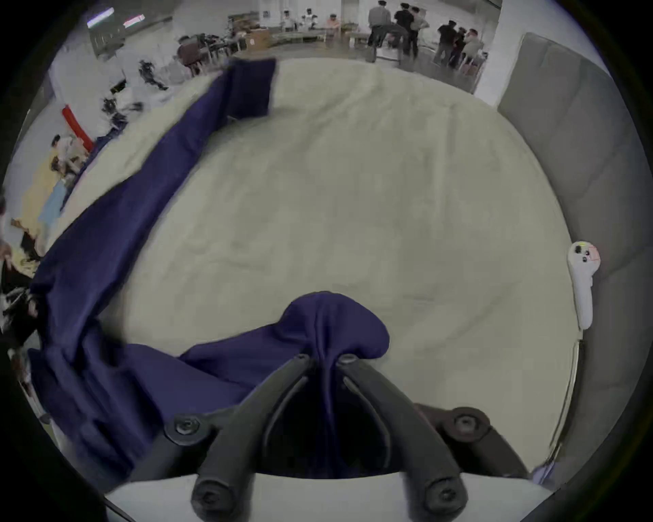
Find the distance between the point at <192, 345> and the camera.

116 mm

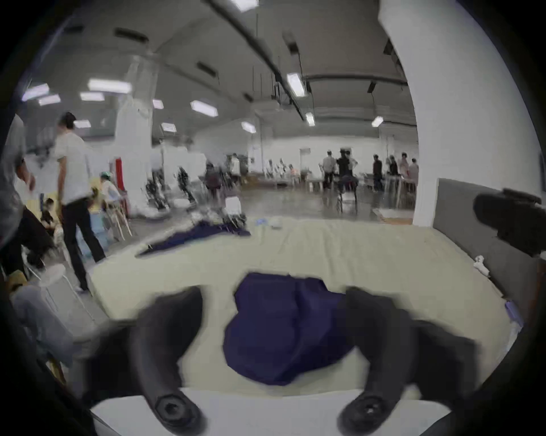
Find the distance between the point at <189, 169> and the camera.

4723 mm

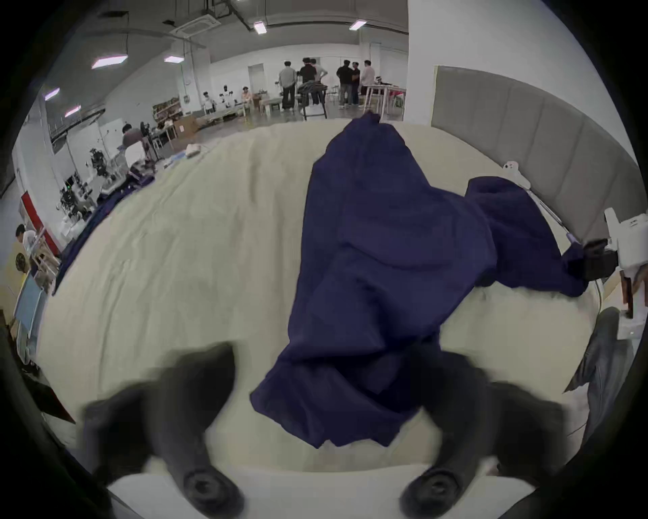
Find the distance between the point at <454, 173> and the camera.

403 mm

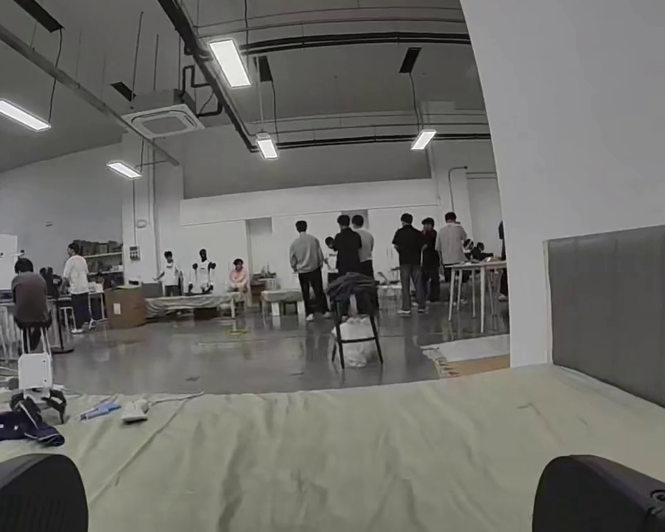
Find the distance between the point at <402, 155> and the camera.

8083 mm

